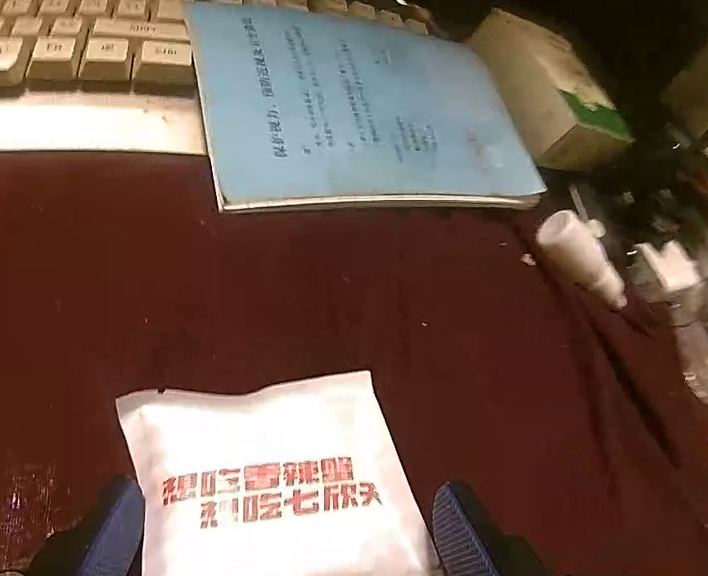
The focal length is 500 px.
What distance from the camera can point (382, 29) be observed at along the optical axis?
9.90 inches

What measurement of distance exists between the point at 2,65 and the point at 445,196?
0.656 feet

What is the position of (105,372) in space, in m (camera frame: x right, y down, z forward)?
(-0.068, 0.022, 0.126)

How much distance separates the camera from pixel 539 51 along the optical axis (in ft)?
0.885

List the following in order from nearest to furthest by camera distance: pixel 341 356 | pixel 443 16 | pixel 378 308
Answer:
pixel 341 356, pixel 378 308, pixel 443 16

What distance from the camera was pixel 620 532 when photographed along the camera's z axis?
16.7cm

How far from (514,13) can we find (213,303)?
302 mm

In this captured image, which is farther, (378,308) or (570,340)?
(570,340)

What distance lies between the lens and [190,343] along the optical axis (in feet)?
0.467

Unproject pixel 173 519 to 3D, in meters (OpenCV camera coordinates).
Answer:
(-0.042, 0.054, 0.105)

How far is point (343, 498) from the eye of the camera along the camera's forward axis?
0.125 metres

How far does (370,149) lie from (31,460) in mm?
175

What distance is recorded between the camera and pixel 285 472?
0.123 metres

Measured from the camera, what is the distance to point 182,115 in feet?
0.656

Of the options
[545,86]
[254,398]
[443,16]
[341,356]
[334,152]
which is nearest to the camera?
[254,398]

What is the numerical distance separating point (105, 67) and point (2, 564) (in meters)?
0.185

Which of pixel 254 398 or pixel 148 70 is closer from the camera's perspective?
pixel 254 398

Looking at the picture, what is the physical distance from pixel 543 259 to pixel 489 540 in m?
0.187

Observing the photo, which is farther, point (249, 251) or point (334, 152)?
point (334, 152)

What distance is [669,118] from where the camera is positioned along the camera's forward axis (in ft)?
1.041

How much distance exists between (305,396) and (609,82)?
0.323 metres

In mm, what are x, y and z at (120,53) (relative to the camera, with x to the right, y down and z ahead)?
(-92, -102, 180)

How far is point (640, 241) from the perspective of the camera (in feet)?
0.966
